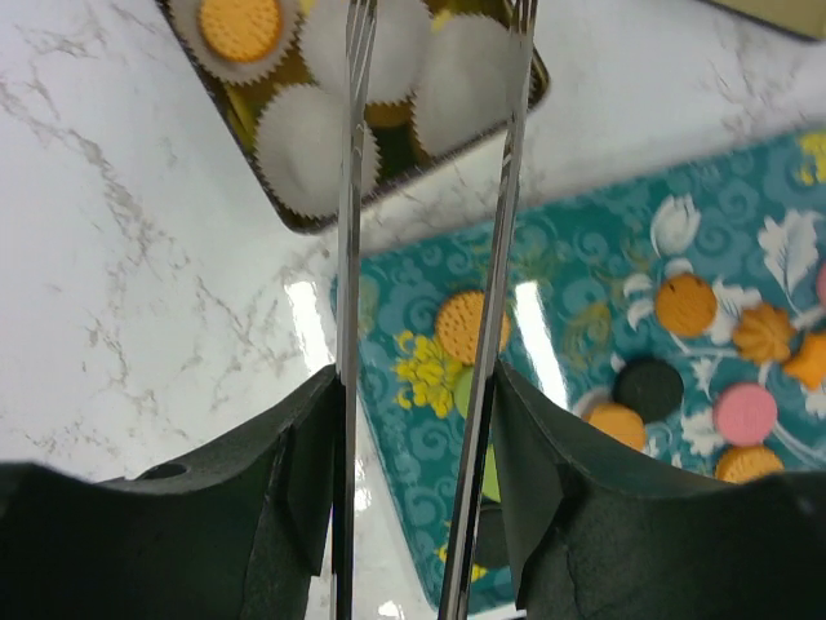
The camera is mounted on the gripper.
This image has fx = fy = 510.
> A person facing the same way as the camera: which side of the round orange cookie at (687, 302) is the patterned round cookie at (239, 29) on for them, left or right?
left
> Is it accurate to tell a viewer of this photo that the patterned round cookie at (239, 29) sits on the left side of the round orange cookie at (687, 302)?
yes
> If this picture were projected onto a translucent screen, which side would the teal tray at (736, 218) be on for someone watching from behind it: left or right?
left
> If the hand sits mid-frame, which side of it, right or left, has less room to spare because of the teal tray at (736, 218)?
right
